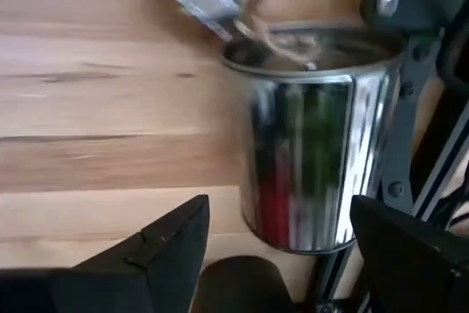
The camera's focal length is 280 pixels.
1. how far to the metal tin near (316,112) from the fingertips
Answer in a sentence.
The distance separating the metal tin near (316,112) from the fingertips is 4 centimetres.
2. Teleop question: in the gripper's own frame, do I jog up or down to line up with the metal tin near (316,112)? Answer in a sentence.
In gripper coordinates, the vertical direction toward the metal tin near (316,112) is up.
